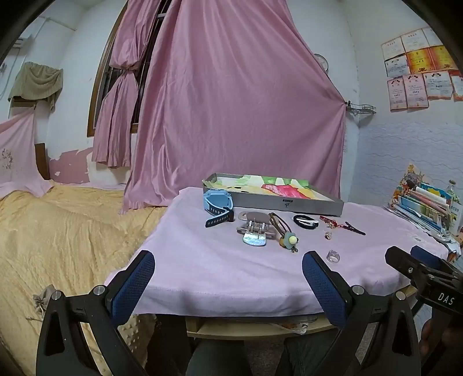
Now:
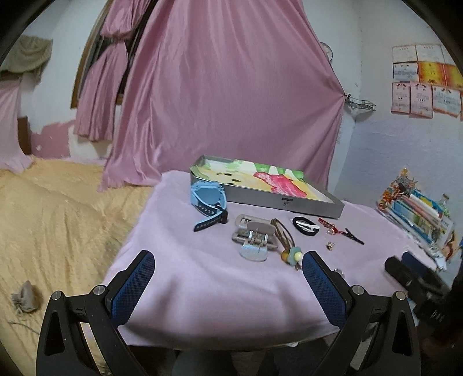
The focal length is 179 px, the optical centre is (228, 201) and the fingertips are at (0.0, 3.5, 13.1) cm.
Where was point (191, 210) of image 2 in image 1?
[204, 214]
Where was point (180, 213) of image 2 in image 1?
[194, 216]
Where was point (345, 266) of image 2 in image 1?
[344, 252]
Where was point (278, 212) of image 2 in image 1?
[281, 213]
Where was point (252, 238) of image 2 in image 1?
[251, 227]
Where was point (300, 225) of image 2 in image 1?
[300, 221]
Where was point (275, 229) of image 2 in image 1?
[270, 218]
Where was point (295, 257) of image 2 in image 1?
[290, 240]
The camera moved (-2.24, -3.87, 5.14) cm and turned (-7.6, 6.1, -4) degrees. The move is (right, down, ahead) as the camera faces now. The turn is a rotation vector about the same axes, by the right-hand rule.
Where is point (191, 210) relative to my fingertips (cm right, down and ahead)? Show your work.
Match in image 1: (204, 214)
Lens distortion: small
Without the rotation = (204, 214) rotated by (7.6, -6.1, 4) degrees = (184, 188)
Shift in y = 188 − 210 = -22 px
Pixels from centre = 188 − 201 = -13 px
Depth = (focal length × move down − pixels from centre × move ahead) ÷ shift = (179 × (-3.87) − (-13) × 5.14) ÷ (-22) = (-692.73 − (-66.82)) ÷ (-22) = -625.91 ÷ (-22) = 28.5 cm
Right of the camera ≈ -6.1 cm
Down from the camera ≈ 1.5 cm
From the fingertips = (right, down, depth) − fingertips = (-6.1, 1.5, 28.5) − (0.0, 3.5, 13.1) = (-6.1, -2.0, 15.4) cm
Between the fingers? no
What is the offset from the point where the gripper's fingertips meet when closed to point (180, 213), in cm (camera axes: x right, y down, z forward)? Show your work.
Match in image 1: (194, 216)
Lens distortion: small
Without the rotation = (194, 216) rotated by (7.6, -6.1, 4) degrees = (174, 189)
Shift in y = 189 − 213 = -24 px
Pixels from centre = 189 − 201 = -12 px
Depth = (focal length × move down − pixels from centre × move ahead) ÷ shift = (179 × (-3.87) − (-12) × 5.14) ÷ (-24) = (-692.73 − (-61.68)) ÷ (-24) = -631.05 ÷ (-24) = 26.3 cm
Right of the camera ≈ -7.3 cm
Down from the camera ≈ 1.8 cm
From the fingertips = (right, down, depth) − fingertips = (-7.3, 1.8, 26.3) − (0.0, 3.5, 13.1) = (-7.3, -1.7, 13.2) cm
Between the fingers? no
